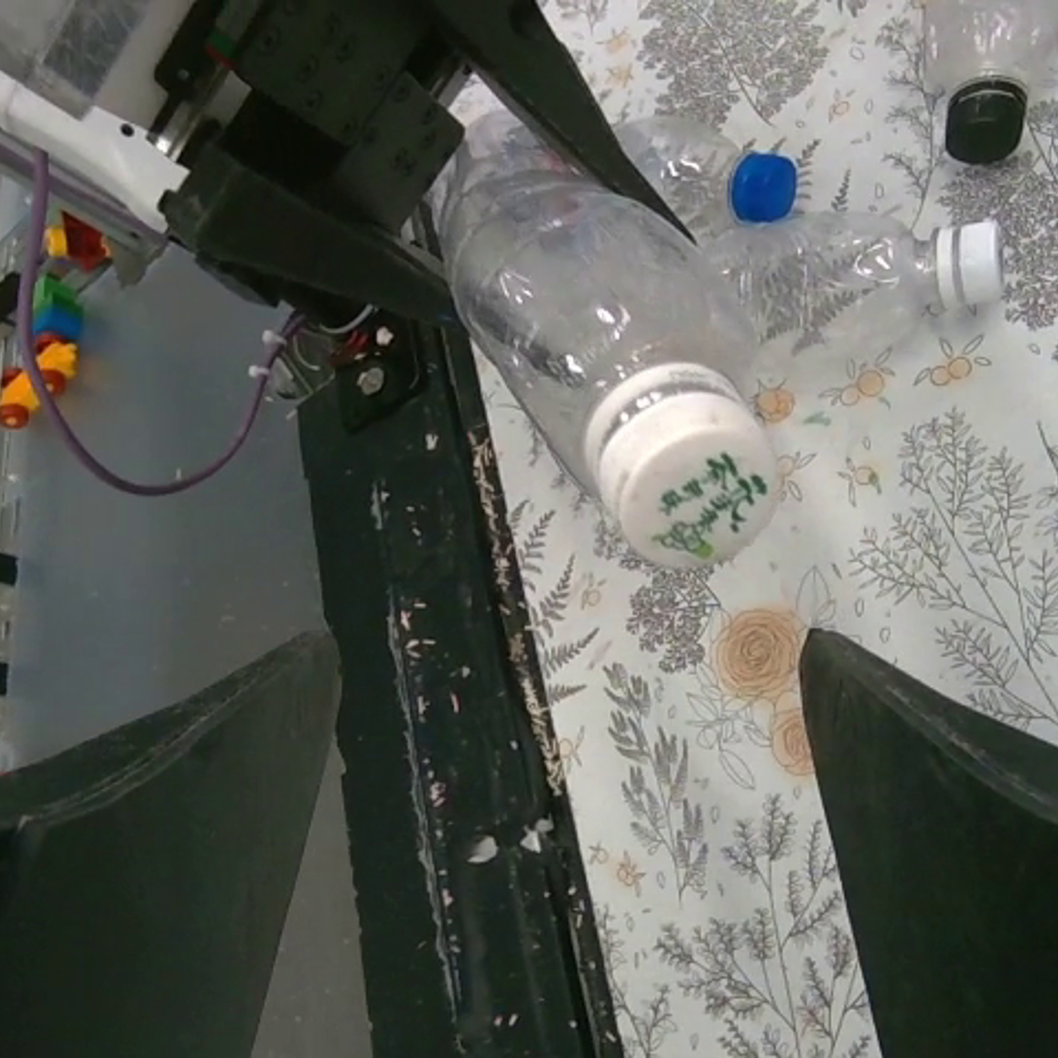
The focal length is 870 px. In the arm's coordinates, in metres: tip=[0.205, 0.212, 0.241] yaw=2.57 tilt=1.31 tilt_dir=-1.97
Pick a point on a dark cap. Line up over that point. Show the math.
Dark cap: pixel (986, 109)
Where the gripper would land: (890, 781)
Offset right in the picture ≈ 0.081 m
Offset up in the picture ≈ 0.254 m
Picture right, in the arm's axes = (cos(yaw), sin(yaw)) = (cos(2.57), sin(2.57)) = (-0.841, 0.541)
Picture up, in the arm's axes = (-sin(yaw), cos(yaw)) = (-0.541, -0.841)
Move = offset right × picture right + offset up × picture up = 0.081 × (-0.841, 0.541) + 0.254 × (-0.541, -0.841) = (-0.206, -0.170) m
New position = tip + move = (0.205, 0.212) + (-0.206, -0.170) = (-0.001, 0.042) m
Length of the move = √((-0.206)² + (-0.170)²) = 0.267 m
Lined up to begin with (within 0.02 m)? 0.267 ≥ 0.02, so no
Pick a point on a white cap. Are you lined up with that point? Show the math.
White cap: pixel (966, 252)
Where the gripper would land: (890, 781)
Offset right in the picture ≈ 0.064 m
Offset up in the picture ≈ 0.183 m
Picture right, in the arm's axes = (cos(yaw), sin(yaw)) = (cos(2.57), sin(2.57)) = (-0.841, 0.541)
Picture up, in the arm's axes = (-sin(yaw), cos(yaw)) = (-0.541, -0.841)
Move = offset right × picture right + offset up × picture up = 0.064 × (-0.841, 0.541) + 0.183 × (-0.541, -0.841) = (-0.153, -0.119) m
New position = tip + move = (0.205, 0.212) + (-0.153, -0.119) = (0.052, 0.093) m
Length of the move = √((-0.153)² + (-0.119)²) = 0.194 m
Lined up (within 0.02 m)? 0.194 ≥ 0.02, so no
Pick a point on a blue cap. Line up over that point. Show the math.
Blue cap: pixel (765, 177)
Where the gripper would land: (890, 781)
Offset right in the picture ≈ -0.010 m
Offset up in the picture ≈ 0.259 m
Picture right, in the arm's axes = (cos(yaw), sin(yaw)) = (cos(2.57), sin(2.57)) = (-0.841, 0.541)
Picture up, in the arm's axes = (-sin(yaw), cos(yaw)) = (-0.541, -0.841)
Move = offset right × picture right + offset up × picture up = -0.010 × (-0.841, 0.541) + 0.259 × (-0.541, -0.841) = (-0.132, -0.223) m
New position = tip + move = (0.205, 0.212) + (-0.132, -0.223) = (0.073, -0.011) m
Length of the move = √((-0.132)² + (-0.223)²) = 0.259 m
Lined up to begin with (within 0.02 m)? 0.259 ≥ 0.02, so no
